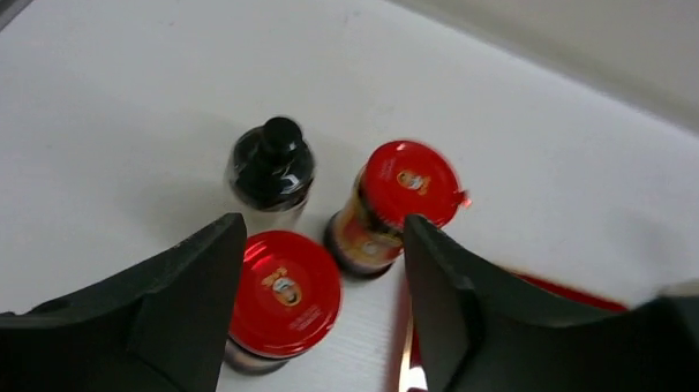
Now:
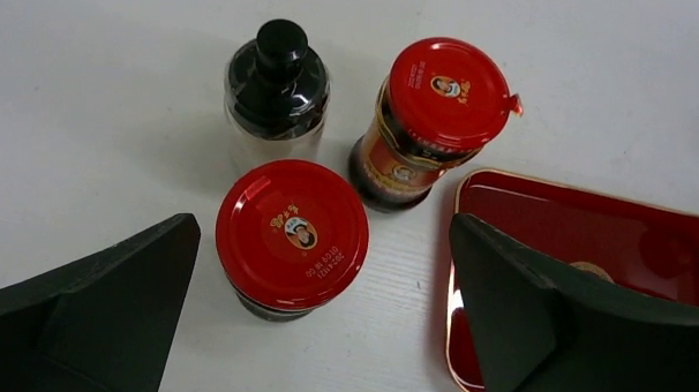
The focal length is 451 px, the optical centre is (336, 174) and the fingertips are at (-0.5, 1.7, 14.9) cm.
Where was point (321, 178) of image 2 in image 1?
[307, 247]
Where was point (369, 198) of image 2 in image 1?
[341, 268]
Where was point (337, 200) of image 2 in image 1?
[319, 266]
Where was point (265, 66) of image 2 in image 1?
[267, 152]
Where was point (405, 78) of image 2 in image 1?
[377, 171]
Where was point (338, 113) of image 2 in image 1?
[317, 191]
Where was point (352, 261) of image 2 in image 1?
[326, 319]
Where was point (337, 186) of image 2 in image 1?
[320, 255]
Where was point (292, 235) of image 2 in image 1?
[279, 293]
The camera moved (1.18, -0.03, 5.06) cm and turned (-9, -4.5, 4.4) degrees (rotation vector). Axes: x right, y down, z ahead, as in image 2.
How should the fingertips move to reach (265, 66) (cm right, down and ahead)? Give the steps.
In image 1: (267, 152)
Lens distortion: small
Corrected for the turn = (267, 152) rotated by (9, 4.5, -4.4) degrees = (298, 85)
Shift in x = 298 - 265 = 33 px
Pixels from centre = 298 - 336 = -38 px
Depth = (focal length * move right - pixels from centre * move ahead) / shift = (451 * 1.18 - (-38) * 5.06) / 33 = (532.18 - (-192.28)) / 33 = 724.46 / 33 = 22.0 cm
Right of the camera = (x - centre x) * depth / focal length = (265 - 336) * 22.0 / 451 = -3.5 cm
Down from the camera = (y - centre y) * depth / focal length = (66 - 174) * 22.0 / 451 = -5.3 cm
Offset = (right, down, depth) - fingertips = (-3.5, -5.3, 22.0) - (-0.5, 1.7, 14.9) = (-3.0, -7.0, 7.1) cm
Between the fingers? no
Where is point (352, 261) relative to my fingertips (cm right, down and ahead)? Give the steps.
In image 1: (326, 319)
Lens distortion: small, but the point shifts too little to triangulate reliably
Depth ≈ 19.7 cm
Right of the camera = (x - centre x) * depth / focal length = (352 - 336) * 19.7 / 451 = 0.7 cm
Down from the camera = (y - centre y) * depth / focal length = (261 - 174) * 19.7 / 451 = 3.8 cm
Offset = (right, down, depth) - fingertips = (0.7, 3.8, 19.7) - (-0.5, 1.7, 14.9) = (1.2, 2.1, 4.8) cm
Between the fingers? no
